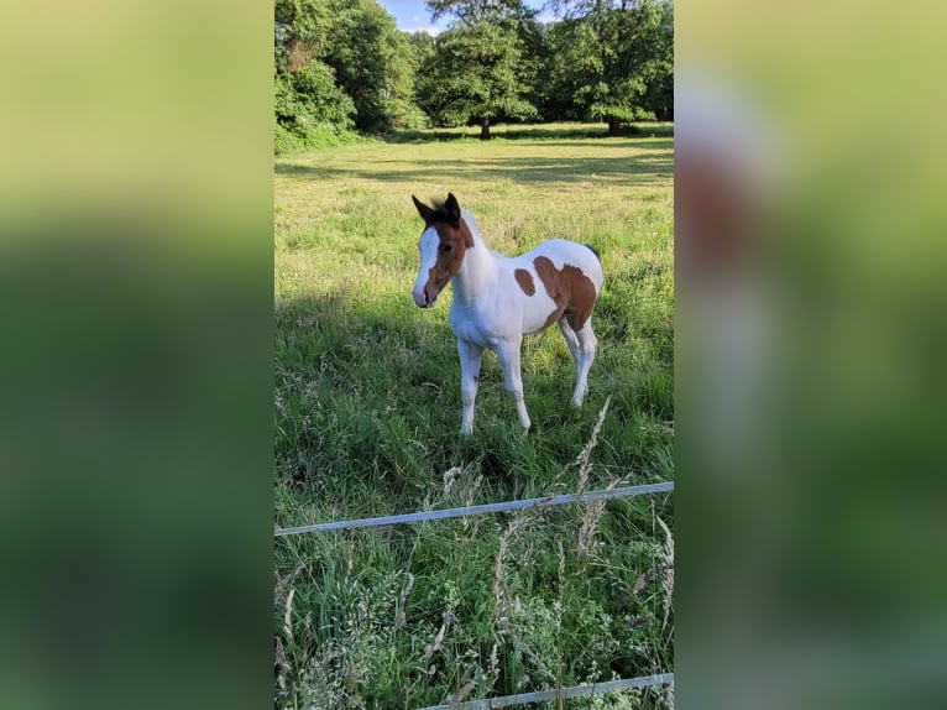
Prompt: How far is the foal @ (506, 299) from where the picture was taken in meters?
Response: approximately 4.7 m

